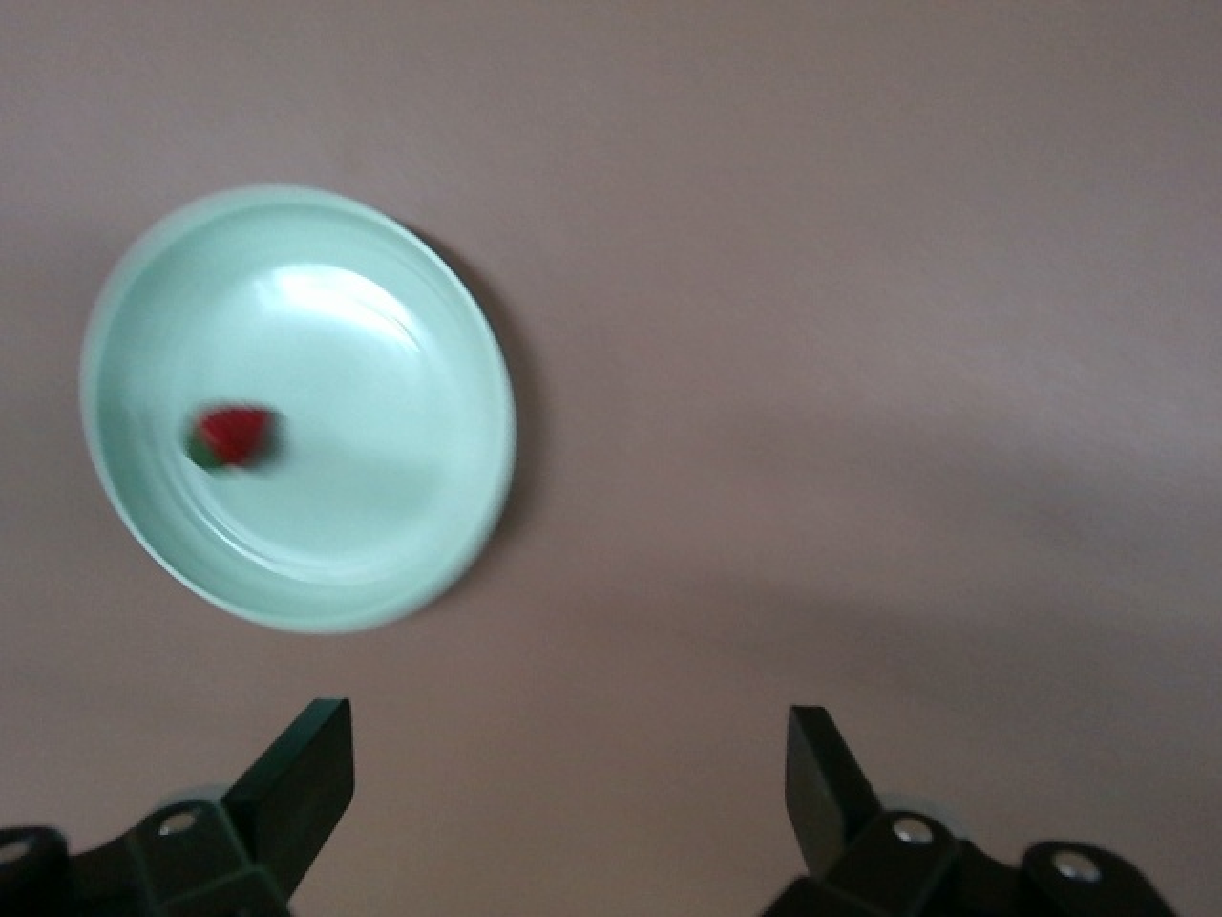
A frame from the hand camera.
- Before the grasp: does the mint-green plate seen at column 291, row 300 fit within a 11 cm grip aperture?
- no
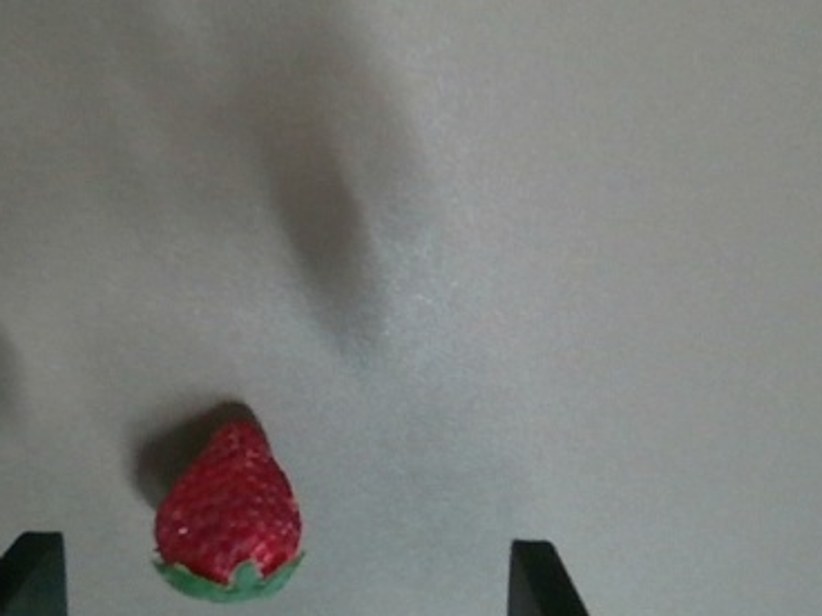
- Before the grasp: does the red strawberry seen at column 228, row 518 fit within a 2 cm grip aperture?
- no
